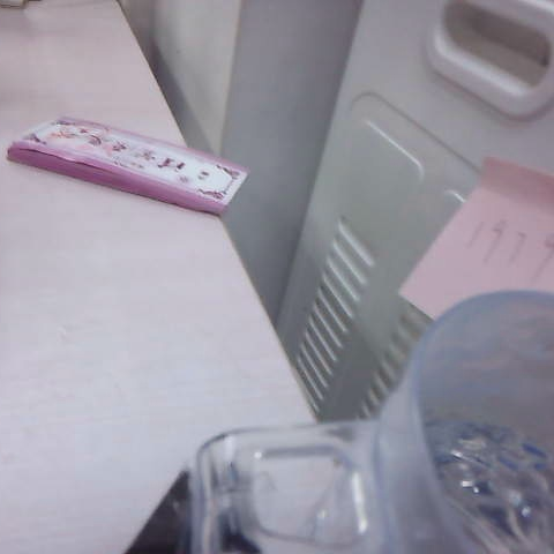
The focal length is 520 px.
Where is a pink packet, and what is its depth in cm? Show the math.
Location: (128, 162)
Edges: (26, 134), (236, 191)
Span in pixels = √((236 - 26)² + (191 - 134)²) = 218 px
Actual span ≈ 13.0 cm
Depth = focal length · actual span / span in pixels = 520 · 13.0 / 218 = 31.0 cm
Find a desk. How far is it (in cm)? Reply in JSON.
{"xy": [46, 347], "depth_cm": 19.9}
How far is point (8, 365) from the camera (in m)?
0.190
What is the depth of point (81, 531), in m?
0.149
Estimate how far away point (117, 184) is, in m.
0.297
